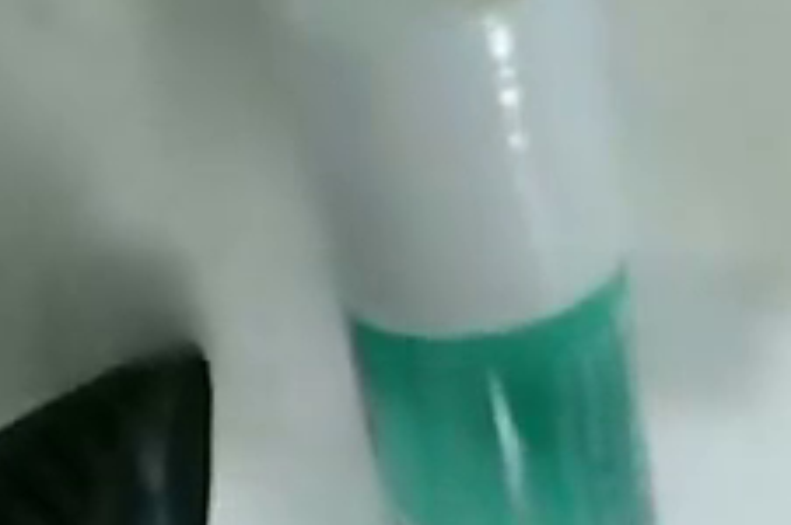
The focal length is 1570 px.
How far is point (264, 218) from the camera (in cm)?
13.1
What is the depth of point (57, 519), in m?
0.106
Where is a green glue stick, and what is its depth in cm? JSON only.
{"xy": [453, 40], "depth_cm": 11.2}
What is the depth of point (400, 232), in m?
0.121
